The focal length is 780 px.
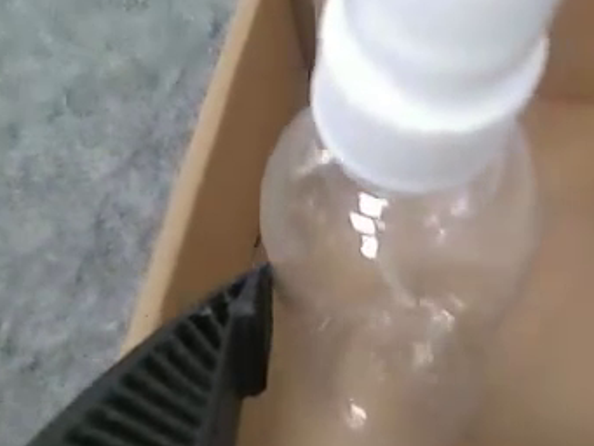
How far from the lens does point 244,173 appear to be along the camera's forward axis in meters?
0.189

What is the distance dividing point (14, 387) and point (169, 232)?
7.2 cm

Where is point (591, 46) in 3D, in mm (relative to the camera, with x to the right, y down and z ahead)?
(79, -47, 204)

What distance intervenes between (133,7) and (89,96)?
0.038 metres

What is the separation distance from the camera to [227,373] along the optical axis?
11.0cm

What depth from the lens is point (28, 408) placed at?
19.6cm

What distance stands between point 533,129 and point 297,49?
0.235ft

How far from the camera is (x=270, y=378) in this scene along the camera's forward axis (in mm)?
193

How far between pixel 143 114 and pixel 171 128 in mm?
10

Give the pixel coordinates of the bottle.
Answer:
[396, 237]

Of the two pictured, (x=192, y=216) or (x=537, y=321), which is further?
(x=537, y=321)

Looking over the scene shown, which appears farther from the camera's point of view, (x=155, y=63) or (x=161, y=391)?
(x=155, y=63)

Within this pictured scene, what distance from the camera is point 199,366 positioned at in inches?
4.24

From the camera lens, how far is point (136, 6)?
257 mm

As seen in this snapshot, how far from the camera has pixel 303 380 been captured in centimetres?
19.1

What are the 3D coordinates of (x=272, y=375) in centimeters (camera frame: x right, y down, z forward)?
(-0.6, 3.6, 19.3)

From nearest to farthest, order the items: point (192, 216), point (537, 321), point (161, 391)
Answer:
1. point (161, 391)
2. point (192, 216)
3. point (537, 321)

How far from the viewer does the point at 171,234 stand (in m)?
0.155
